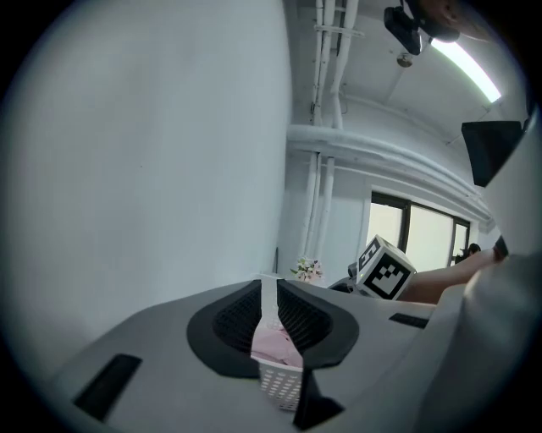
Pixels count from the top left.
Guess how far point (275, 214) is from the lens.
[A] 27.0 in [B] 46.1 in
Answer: [B]
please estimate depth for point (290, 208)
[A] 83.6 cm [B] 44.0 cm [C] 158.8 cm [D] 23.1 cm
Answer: [C]
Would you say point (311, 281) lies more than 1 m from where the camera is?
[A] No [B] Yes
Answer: [A]
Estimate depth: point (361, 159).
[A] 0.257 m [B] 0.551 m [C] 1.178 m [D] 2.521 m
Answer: [C]
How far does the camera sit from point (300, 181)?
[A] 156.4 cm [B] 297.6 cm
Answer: [A]
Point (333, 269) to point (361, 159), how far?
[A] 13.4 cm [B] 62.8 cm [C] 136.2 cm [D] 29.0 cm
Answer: [C]
